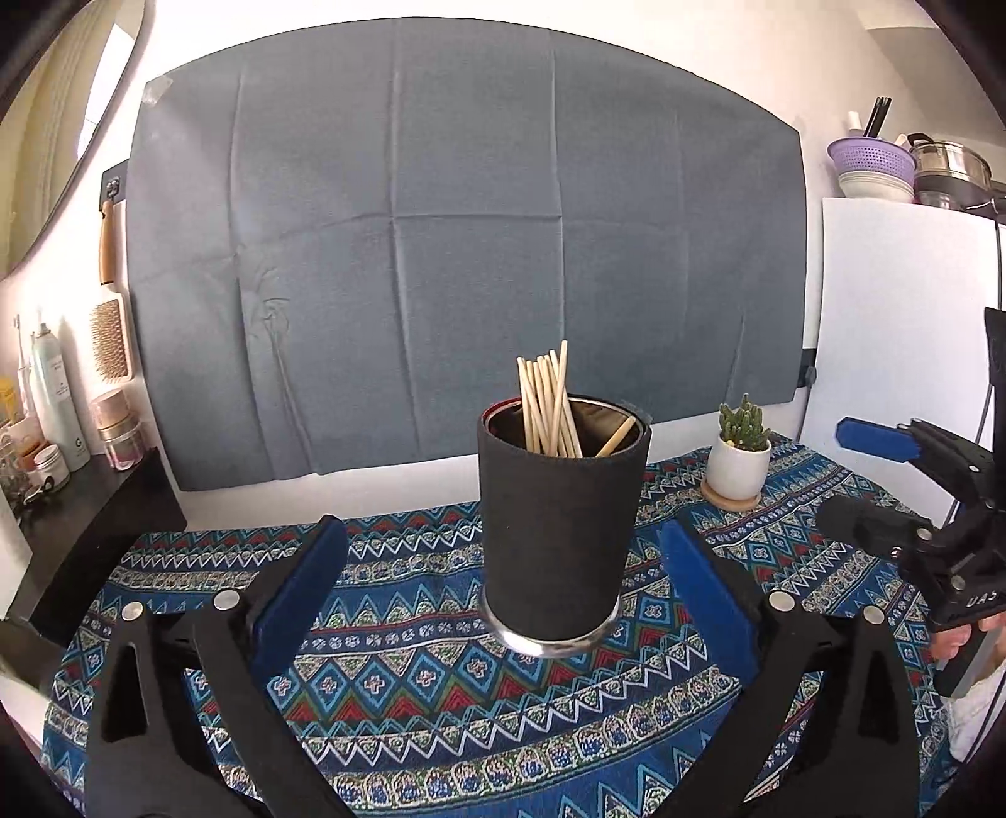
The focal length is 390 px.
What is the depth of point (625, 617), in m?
0.27
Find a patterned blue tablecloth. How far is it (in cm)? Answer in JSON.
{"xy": [441, 680], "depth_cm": 21.8}
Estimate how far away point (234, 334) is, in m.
0.38
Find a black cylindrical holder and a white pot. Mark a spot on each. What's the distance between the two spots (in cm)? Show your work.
Black cylindrical holder: at (557, 535), depth ≈ 20.6 cm
White pot: at (739, 466), depth ≈ 37.1 cm
Gap across the image ≈ 23.5 cm
Depth gap = 37.1 - 20.6 = 16.5 cm
Straight-line distance = sqrt(gap across the image^2 + depth gap^2) = sqrt(23.5^2 + 16.5^2) = 28.7 cm
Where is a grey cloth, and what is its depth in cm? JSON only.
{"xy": [466, 252], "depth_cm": 42.6}
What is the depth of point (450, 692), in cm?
20.9
